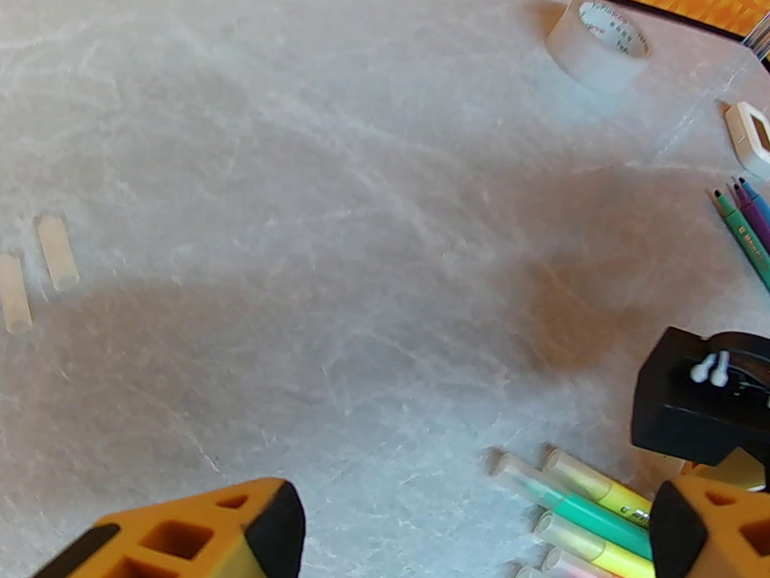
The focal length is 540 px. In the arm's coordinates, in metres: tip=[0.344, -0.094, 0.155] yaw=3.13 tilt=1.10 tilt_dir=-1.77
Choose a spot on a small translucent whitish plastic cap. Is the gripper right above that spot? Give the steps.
Small translucent whitish plastic cap: at (560, 566)
Spot straight below the gripper: (319, 518)
Error right in the picture ≈ 0.114 m
Error up in the picture ≈ -0.024 m
Picture right, in the arm's axes = (cos(yaw), sin(yaw)) = (cos(3.13), sin(3.13)) = (-1.000, 0.012)
Picture up, in the arm's axes = (-sin(yaw), cos(yaw)) = (-0.012, -1.000)
Move = error right * picture right + error up * picture up = 0.114 * (-1.000, 0.012) + (-0.024) * (-0.012, -1.000) = (-0.114, 0.025) m
Target = tip + move = (0.344, -0.094) + (-0.114, 0.025) = (0.230, -0.069) m
Distance to move = sqrt((-0.114)^2 + 0.025^2) = 0.117 m
Lined up (within 0.02 m)? 0.117 >= 0.02, so no
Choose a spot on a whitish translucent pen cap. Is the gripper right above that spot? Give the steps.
Whitish translucent pen cap: at (553, 528)
Spot straight below the gripper: (319, 518)
Error right in the picture ≈ 0.112 m
Error up in the picture ≈ -0.004 m
Picture right, in the arm's axes = (cos(yaw), sin(yaw)) = (cos(3.13), sin(3.13)) = (-1.000, 0.012)
Picture up, in the arm's axes = (-sin(yaw), cos(yaw)) = (-0.012, -1.000)
Move = error right * picture right + error up * picture up = 0.112 * (-1.000, 0.012) + (-0.004) * (-0.012, -1.000) = (-0.112, 0.005) m
Target = tip + move = (0.344, -0.094) + (-0.112, 0.005) = (0.232, -0.089) m
Distance to move = sqrt((-0.112)^2 + 0.005^2) = 0.112 m
Lined up (within 0.02 m)? 0.112 >= 0.02, so no
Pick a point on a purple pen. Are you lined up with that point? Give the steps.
Purple pen: at (760, 228)
Spot straight below the gripper: (319, 518)
Error right in the picture ≈ 0.354 m
Error up in the picture ≈ 0.226 m
Picture right, in the arm's axes = (cos(yaw), sin(yaw)) = (cos(3.13), sin(3.13)) = (-1.000, 0.012)
Picture up, in the arm's axes = (-sin(yaw), cos(yaw)) = (-0.012, -1.000)
Move = error right * picture right + error up * picture up = 0.354 * (-1.000, 0.012) + 0.226 * (-0.012, -1.000) = (-0.357, -0.222) m
Target = tip + move = (0.344, -0.094) + (-0.357, -0.222) = (-0.013, -0.316) m
Distance to move = sqrt((-0.357)^2 + (-0.222)^2) = 0.420 m
Lined up (within 0.02 m)? 0.420 >= 0.02, so no
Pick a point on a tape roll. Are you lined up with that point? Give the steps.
Tape roll: at (600, 48)
Spot straight below the gripper: (319, 518)
Error right in the picture ≈ 0.178 m
Error up in the picture ≈ 0.345 m
Picture right, in the arm's axes = (cos(yaw), sin(yaw)) = (cos(3.13), sin(3.13)) = (-1.000, 0.012)
Picture up, in the arm's axes = (-sin(yaw), cos(yaw)) = (-0.012, -1.000)
Move = error right * picture right + error up * picture up = 0.178 * (-1.000, 0.012) + 0.345 * (-0.012, -1.000) = (-0.182, -0.343) m
Target = tip + move = (0.344, -0.094) + (-0.182, -0.343) = (0.162, -0.437) m
Distance to move = sqrt((-0.182)^2 + (-0.343)^2) = 0.388 m
Lined up (within 0.02 m)? 0.388 >= 0.02, so no
